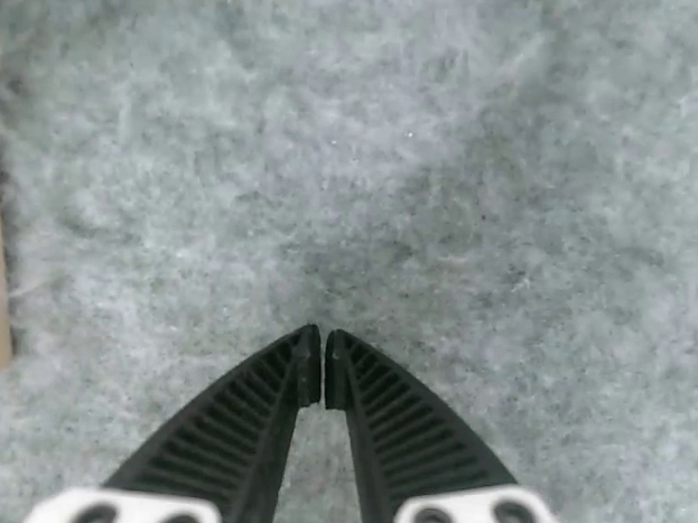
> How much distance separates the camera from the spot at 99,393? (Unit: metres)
About 0.125 metres
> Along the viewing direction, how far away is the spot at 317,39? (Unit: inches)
About 4.7 inches
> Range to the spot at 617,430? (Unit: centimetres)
About 13.6 centimetres
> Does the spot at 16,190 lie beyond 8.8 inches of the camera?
No
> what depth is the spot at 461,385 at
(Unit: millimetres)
About 131 millimetres
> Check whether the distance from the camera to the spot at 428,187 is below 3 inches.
No
